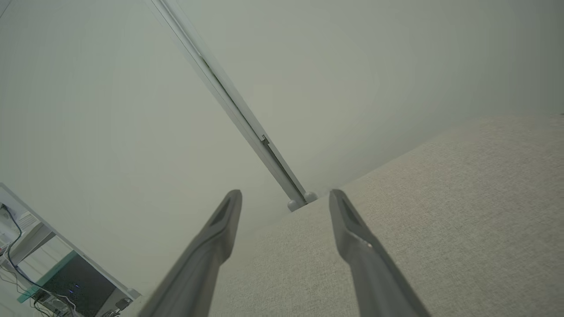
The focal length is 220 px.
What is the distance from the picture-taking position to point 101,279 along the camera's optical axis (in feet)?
6.52

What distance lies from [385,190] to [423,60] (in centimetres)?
48.9

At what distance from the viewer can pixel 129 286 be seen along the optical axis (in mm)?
1084

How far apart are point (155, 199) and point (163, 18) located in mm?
621

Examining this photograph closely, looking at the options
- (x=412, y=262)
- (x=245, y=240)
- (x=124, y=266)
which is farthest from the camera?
(x=124, y=266)

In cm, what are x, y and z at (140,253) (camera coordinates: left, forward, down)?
(64.5, 98.4, 35.5)

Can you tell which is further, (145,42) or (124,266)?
(124,266)

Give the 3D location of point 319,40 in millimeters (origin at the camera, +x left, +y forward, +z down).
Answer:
(-107, 604, -382)

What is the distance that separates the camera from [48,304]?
1611 millimetres

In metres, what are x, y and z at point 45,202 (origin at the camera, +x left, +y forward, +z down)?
(1.006, 0.889, 0.113)

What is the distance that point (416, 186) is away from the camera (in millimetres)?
328

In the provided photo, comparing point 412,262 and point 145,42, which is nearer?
point 412,262

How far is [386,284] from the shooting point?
0.210 ft

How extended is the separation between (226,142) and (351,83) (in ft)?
1.45

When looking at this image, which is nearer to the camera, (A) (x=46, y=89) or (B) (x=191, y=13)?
(B) (x=191, y=13)

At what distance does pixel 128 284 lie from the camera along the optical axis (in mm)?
1079

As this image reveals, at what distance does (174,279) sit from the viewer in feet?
0.20

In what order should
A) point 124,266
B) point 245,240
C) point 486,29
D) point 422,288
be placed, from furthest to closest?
point 124,266, point 486,29, point 245,240, point 422,288

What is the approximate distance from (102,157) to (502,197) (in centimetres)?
107.5

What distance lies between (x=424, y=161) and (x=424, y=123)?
399 mm

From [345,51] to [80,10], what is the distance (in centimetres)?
79.1

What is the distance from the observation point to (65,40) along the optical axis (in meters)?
0.64

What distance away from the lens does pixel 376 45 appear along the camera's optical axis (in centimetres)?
59.9
